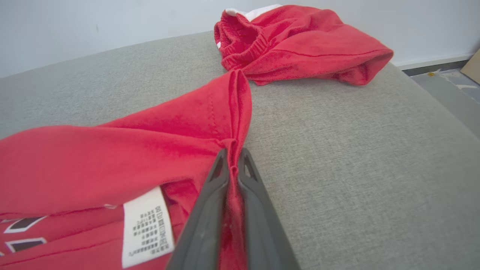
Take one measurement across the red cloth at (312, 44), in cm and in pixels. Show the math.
Physical span ≈ 17.2 cm
Edge pixels: (221, 45), (383, 44)
Span in pixels = √((383 − 221)² + (45 − 44)²) = 162 px
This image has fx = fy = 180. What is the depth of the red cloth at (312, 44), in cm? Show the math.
Distance from the camera = focal length × physical span / span in pixels = 180 × 17.2 / 162 = 19.1 cm
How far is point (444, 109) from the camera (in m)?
0.17
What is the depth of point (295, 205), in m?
0.13
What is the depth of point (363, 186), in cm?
13.1
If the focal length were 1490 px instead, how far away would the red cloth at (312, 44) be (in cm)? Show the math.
Distance from the camera = focal length × physical span / span in pixels = 1490 × 17.2 / 162 = 158.2 cm
